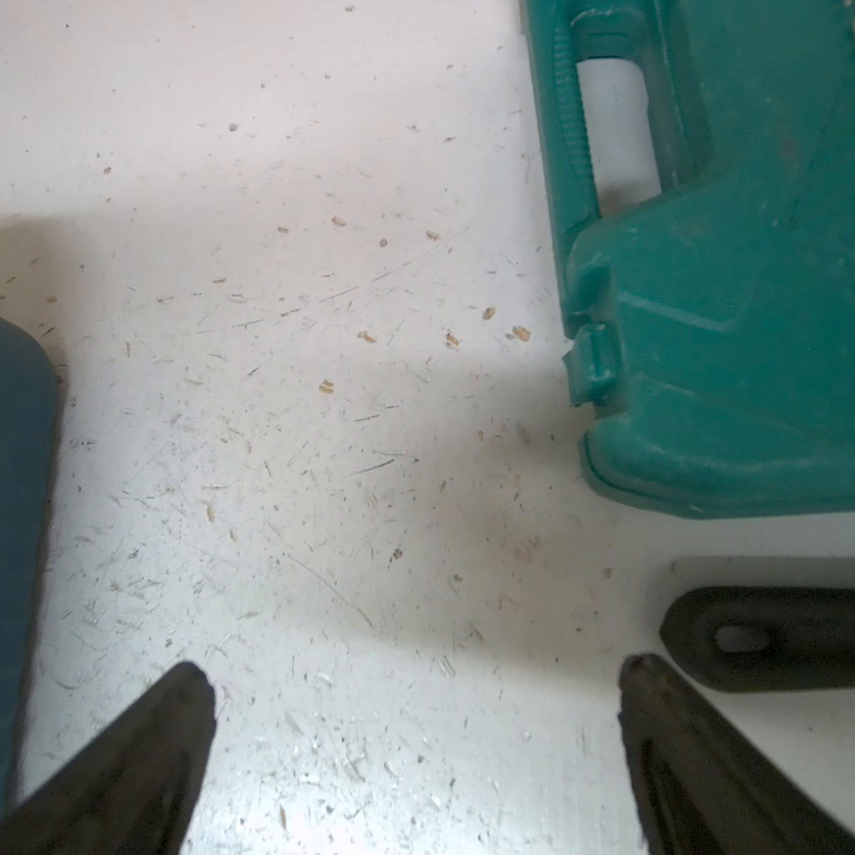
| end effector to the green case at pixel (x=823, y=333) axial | 47 mm |
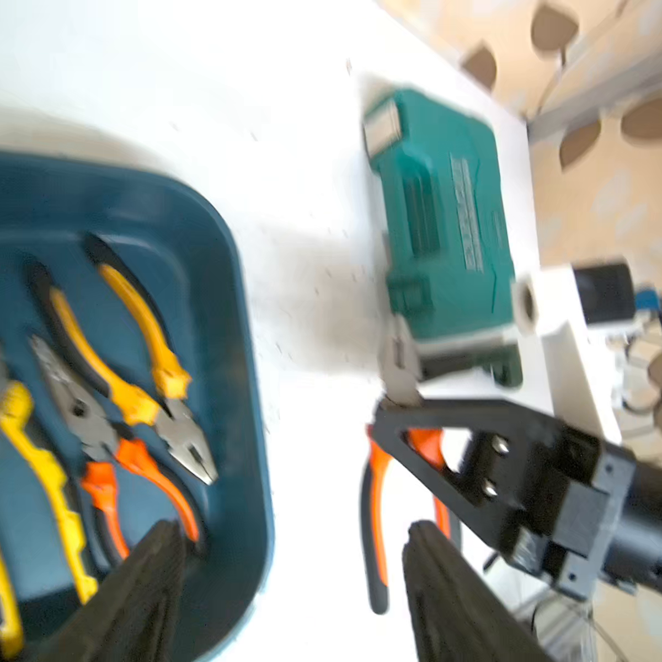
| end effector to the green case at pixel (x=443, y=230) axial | 317 mm |
